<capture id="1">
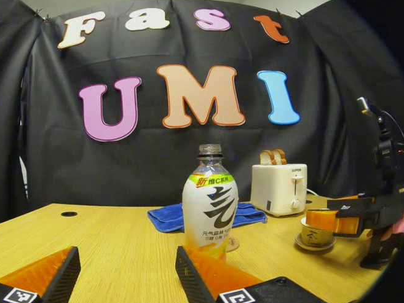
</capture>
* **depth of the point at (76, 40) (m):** 0.724
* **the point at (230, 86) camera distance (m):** 0.809
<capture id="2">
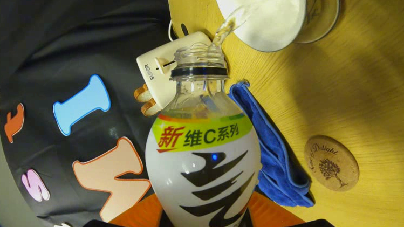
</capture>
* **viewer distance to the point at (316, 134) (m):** 0.186
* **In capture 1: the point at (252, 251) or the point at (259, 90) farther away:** point at (259, 90)
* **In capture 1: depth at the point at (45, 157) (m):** 0.579
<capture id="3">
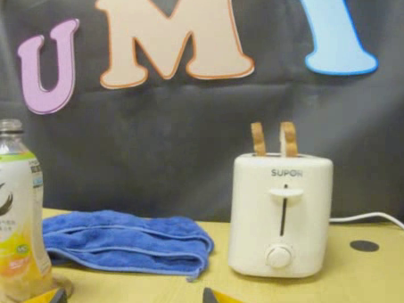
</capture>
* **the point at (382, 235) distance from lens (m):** 0.499
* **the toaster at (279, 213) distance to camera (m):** 0.337
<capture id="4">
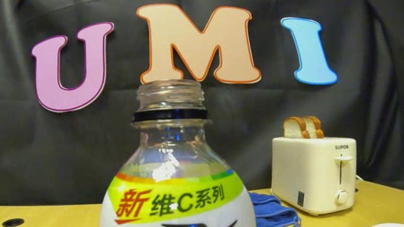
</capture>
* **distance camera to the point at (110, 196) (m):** 0.072
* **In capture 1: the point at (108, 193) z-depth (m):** 0.700
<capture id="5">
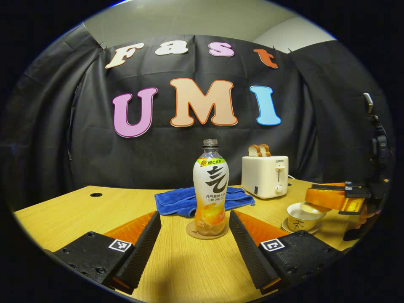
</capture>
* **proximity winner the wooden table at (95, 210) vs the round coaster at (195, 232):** round coaster
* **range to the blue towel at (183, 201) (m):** 0.356
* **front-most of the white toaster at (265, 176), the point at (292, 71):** white toaster at (265, 176)
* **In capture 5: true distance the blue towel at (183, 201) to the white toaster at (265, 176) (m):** 0.265
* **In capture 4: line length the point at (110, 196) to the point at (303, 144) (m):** 0.407
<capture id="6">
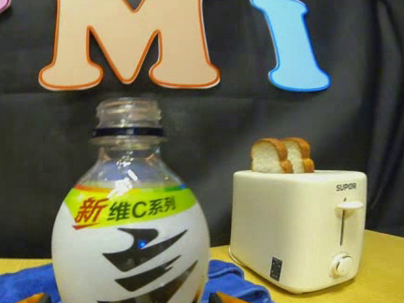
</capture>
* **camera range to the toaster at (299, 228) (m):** 0.310
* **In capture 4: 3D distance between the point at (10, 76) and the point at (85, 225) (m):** 0.579
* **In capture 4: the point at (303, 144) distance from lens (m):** 0.411
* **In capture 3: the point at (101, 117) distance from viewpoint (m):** 0.737
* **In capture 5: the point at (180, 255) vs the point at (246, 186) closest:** point at (180, 255)
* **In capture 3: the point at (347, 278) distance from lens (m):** 0.332
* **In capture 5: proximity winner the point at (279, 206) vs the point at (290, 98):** point at (279, 206)
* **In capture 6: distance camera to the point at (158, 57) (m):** 0.538
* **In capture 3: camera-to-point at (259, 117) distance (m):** 0.667
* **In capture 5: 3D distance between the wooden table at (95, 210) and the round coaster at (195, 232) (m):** 0.306
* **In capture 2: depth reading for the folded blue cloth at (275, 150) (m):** 0.303
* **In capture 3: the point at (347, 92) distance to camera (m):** 0.590
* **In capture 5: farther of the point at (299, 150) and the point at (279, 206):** point at (299, 150)
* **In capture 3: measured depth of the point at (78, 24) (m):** 0.737
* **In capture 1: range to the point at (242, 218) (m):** 0.500
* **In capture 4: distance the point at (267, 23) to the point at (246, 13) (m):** 0.075
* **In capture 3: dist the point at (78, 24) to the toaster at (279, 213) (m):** 0.807
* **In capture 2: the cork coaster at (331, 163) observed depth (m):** 0.165
